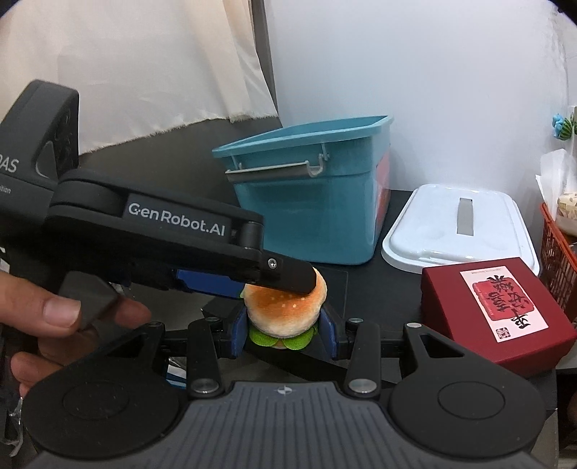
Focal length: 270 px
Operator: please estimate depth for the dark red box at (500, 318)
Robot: Approx. 13.4 centimetres
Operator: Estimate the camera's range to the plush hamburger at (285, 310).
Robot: Approx. 12.6 centimetres
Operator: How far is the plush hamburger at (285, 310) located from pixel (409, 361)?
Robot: Approx. 6.7 centimetres
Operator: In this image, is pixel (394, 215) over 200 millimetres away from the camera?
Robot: Yes
